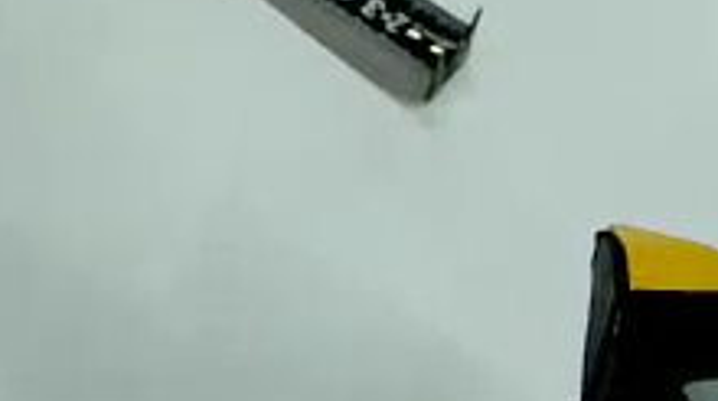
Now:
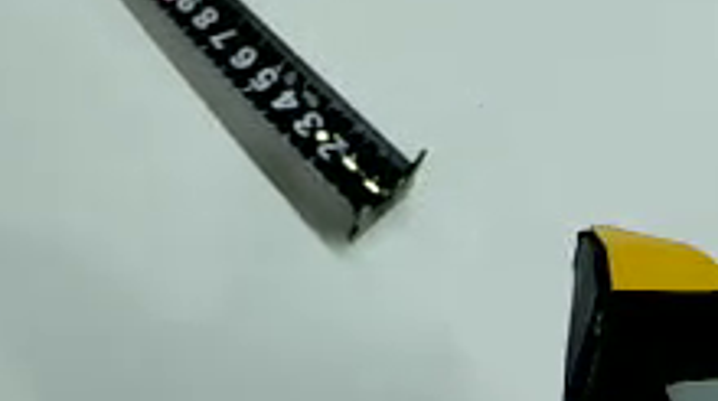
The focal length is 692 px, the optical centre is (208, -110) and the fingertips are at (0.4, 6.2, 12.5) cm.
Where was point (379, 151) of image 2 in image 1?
[440, 21]
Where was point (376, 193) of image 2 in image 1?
[443, 56]
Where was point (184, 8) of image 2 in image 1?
out of view
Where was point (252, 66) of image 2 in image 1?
out of view
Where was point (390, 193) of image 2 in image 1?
[454, 57]
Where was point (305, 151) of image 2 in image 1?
[372, 30]
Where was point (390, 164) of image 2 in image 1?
[451, 31]
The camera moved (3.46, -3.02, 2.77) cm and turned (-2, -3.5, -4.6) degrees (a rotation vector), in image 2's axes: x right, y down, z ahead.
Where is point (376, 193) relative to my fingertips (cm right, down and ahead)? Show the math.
Same point in image 1: (443, 56)
Lens distortion: too large to triangulate
Depth by eye ≈ 16.4 cm
Right of the camera ≈ 4.4 cm
Down from the camera ≈ 7.9 cm
From the fingertips = (right, down, depth) − fingertips = (4.4, 7.9, 16.4) − (0.4, 6.2, 12.5) = (4.0, 1.7, 3.9) cm
Between the fingers? no
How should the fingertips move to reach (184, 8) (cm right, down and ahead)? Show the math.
Same point in image 1: out of view, so can't triangulate
Depth by eye ≈ 22.1 cm
Right of the camera = (x − centre x) × depth ÷ focal length = (184 − 208) × 22.1 ÷ 692 = -0.8 cm
Down from the camera = (y − centre y) × depth ÷ focal length = (8 − (-110)) × 22.1 ÷ 692 = 3.8 cm
From the fingertips = (right, down, depth) − fingertips = (-0.8, 3.8, 22.1) − (0.4, 6.2, 12.5) = (-1.2, -2.4, 9.6) cm
Between the fingers? no
